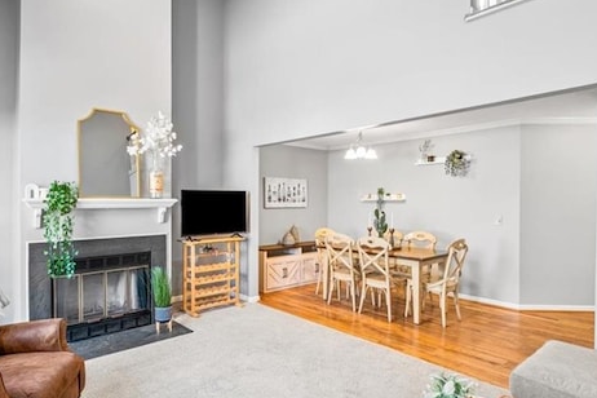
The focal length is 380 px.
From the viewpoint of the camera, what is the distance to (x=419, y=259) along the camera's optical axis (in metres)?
4.55

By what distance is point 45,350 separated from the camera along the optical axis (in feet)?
7.48

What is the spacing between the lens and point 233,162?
5395mm

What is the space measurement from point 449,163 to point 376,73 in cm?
259

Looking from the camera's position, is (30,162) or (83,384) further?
(30,162)

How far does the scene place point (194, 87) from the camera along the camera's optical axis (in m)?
5.25

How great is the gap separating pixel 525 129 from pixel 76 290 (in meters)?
5.79

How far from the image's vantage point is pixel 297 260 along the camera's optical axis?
631 cm

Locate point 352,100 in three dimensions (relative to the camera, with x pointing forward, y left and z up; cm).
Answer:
(402, -53, 102)

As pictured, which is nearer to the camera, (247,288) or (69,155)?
(69,155)

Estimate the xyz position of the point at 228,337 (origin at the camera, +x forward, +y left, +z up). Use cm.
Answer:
(381, 73, -141)

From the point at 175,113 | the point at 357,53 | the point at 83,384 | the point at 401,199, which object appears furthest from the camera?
the point at 401,199

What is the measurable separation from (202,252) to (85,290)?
1449 millimetres

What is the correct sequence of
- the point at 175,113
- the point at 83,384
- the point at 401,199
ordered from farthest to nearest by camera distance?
the point at 401,199 > the point at 175,113 > the point at 83,384

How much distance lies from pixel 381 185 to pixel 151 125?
4.05m

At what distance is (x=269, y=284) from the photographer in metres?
5.90

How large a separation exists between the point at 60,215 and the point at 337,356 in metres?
2.94

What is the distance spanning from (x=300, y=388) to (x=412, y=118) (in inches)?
97.3

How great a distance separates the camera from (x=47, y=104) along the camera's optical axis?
3.57m

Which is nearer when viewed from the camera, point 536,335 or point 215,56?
point 536,335

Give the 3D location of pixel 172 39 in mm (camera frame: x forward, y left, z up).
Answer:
(5034, 1734, 2184)

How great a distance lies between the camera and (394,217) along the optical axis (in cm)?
658

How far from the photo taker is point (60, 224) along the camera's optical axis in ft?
11.4
